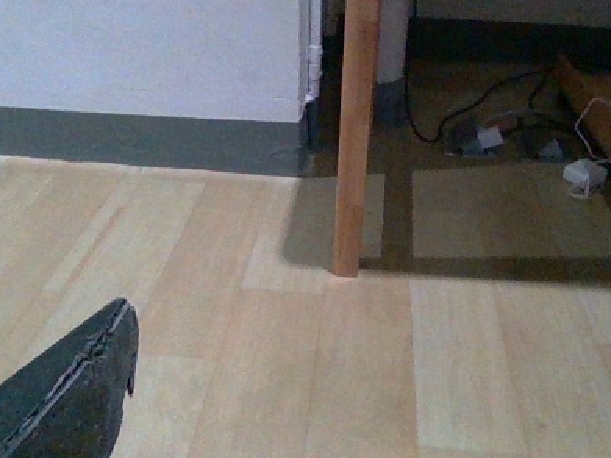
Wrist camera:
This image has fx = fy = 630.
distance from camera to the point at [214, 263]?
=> 947 millimeters
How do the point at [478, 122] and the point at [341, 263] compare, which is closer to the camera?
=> The point at [341, 263]
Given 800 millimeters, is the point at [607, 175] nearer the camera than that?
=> No
